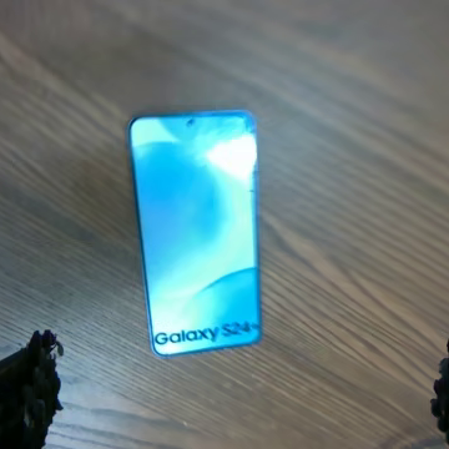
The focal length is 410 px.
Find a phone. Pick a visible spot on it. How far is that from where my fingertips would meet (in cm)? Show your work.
Where the fingertips would meet: at (248, 368), depth ≈ 9.5 cm
Phone: at (195, 147), depth ≈ 24.9 cm
Forward = object depth - fingertip depth = 24.9 - 9.5 = 15.4 cm
Right of the fingertips ≈ -3.5 cm
Down from the fingertips ≈ -8.1 cm
Distance = √(forward² + right² + down²) = √(15.4² + (-3.5)² + (-8.1)²) = 17.7 cm
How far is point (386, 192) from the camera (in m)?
0.292
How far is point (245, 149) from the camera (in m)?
0.256
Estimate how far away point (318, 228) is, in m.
0.287
